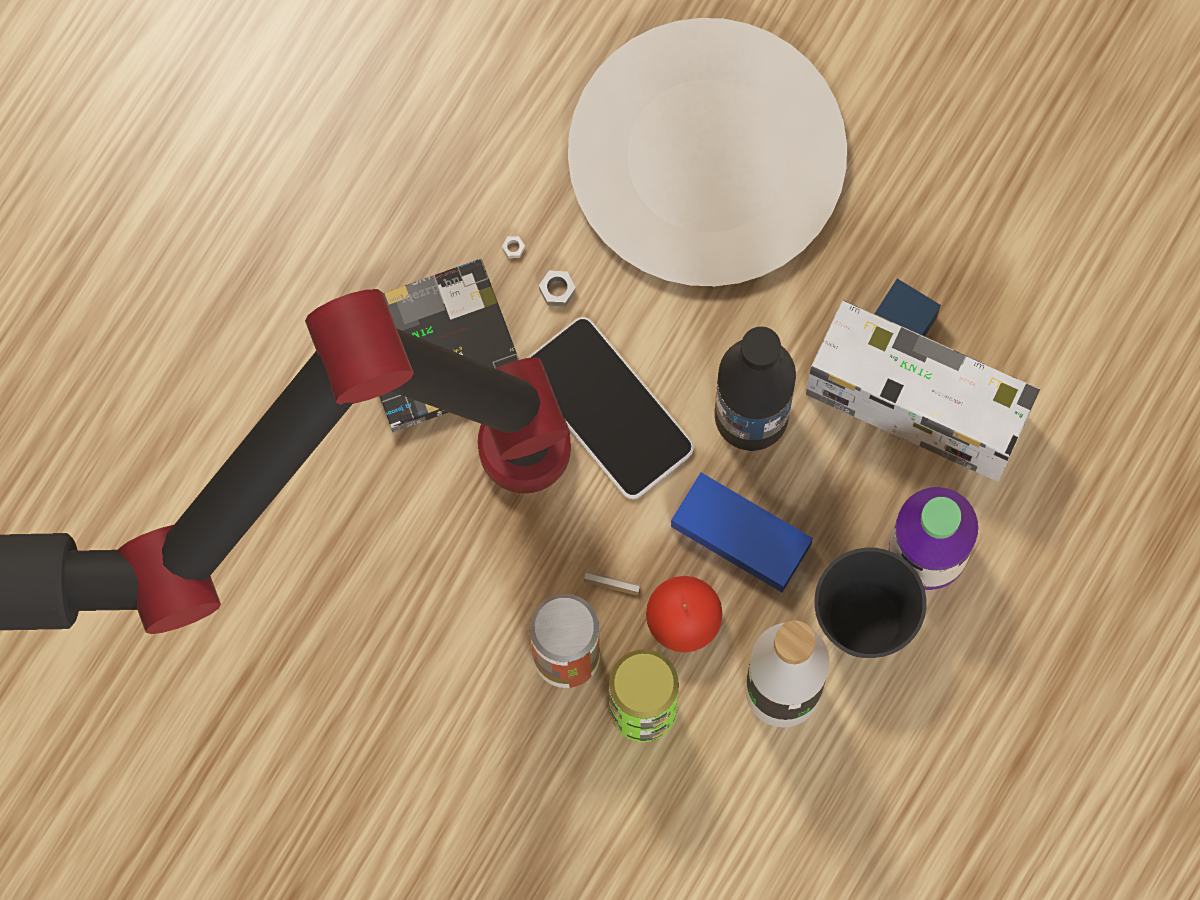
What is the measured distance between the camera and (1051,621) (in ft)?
10.77

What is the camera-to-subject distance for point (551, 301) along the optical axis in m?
3.33

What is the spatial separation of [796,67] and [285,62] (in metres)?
0.42

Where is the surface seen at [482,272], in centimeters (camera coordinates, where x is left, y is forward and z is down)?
(9.4, 332.0, -14.3)

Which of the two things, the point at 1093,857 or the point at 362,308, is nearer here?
the point at 362,308

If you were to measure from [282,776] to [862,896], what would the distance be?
0.47 meters

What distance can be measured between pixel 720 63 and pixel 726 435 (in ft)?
1.03

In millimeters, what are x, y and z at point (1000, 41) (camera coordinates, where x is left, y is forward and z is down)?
(-328, 3385, -335)

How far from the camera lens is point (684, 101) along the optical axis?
3.37 metres

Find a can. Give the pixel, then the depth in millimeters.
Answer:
(643, 695), 3135 millimeters

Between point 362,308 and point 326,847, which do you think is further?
point 326,847

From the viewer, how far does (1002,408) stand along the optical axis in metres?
3.22

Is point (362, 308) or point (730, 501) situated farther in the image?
point (730, 501)

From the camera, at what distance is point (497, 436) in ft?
10.35

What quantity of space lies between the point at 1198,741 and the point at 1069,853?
0.448 ft

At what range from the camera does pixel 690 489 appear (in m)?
3.28

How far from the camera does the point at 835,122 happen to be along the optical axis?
11.004 feet

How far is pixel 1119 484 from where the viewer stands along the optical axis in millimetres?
3305
